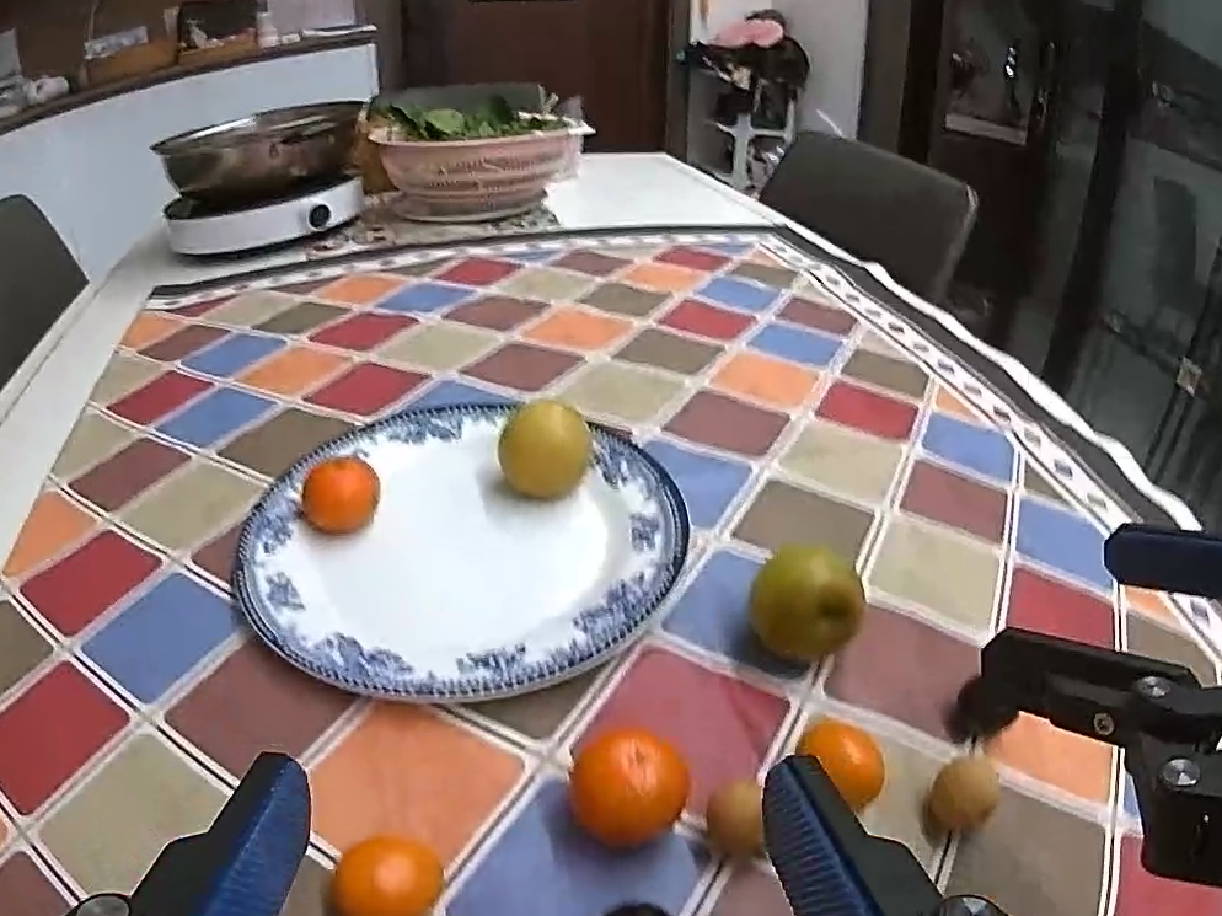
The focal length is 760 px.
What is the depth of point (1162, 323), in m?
1.012
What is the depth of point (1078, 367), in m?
1.252
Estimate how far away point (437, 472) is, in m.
0.411
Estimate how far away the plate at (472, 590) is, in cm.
36.4
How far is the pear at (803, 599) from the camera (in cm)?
30.9
